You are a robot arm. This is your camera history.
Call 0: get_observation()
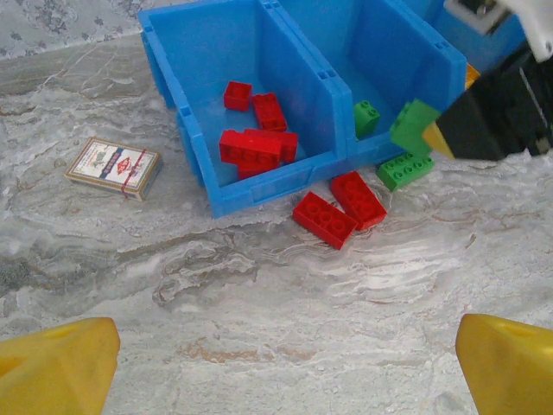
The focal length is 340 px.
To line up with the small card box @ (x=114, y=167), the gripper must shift left.
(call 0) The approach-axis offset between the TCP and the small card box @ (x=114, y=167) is 29 centimeters.
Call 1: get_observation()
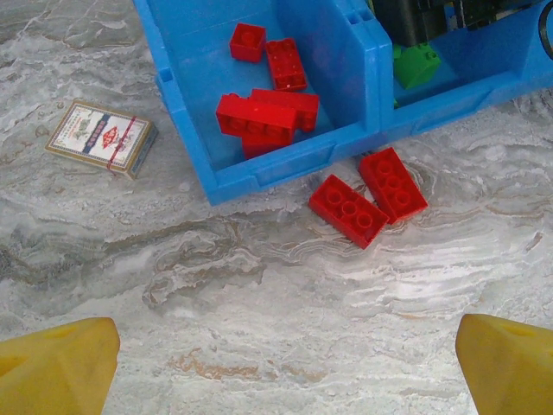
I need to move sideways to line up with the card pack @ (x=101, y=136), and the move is 18 centimeters to the left.
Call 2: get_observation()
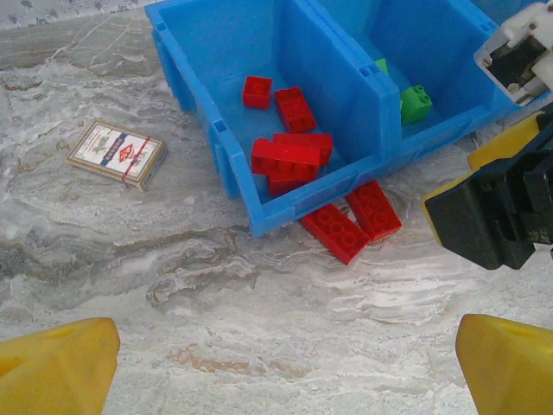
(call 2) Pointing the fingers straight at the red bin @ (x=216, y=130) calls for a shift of 5 centimeters to the left and 1 centimeter up.
